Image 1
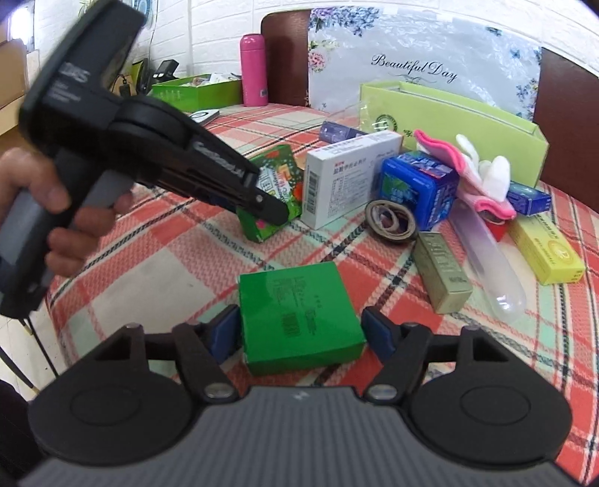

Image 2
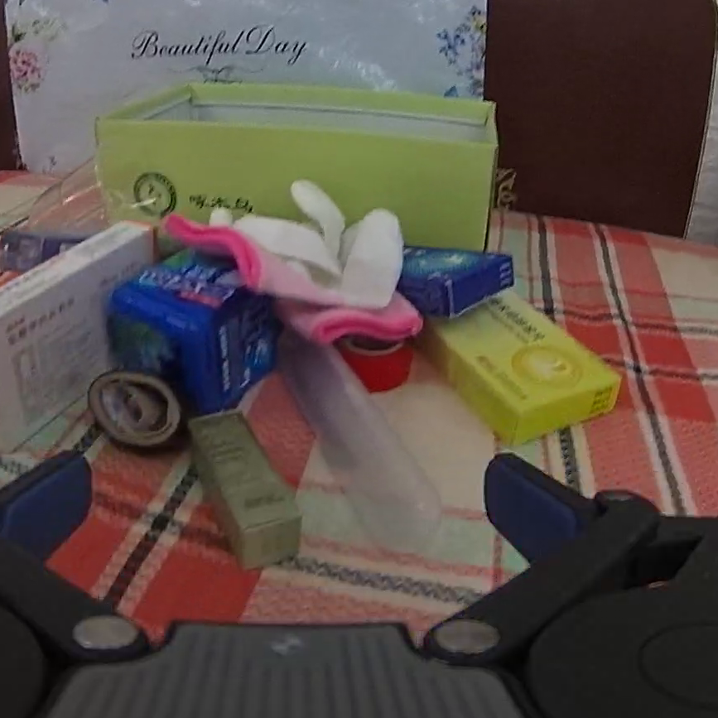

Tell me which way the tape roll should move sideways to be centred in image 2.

right

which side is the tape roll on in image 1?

right

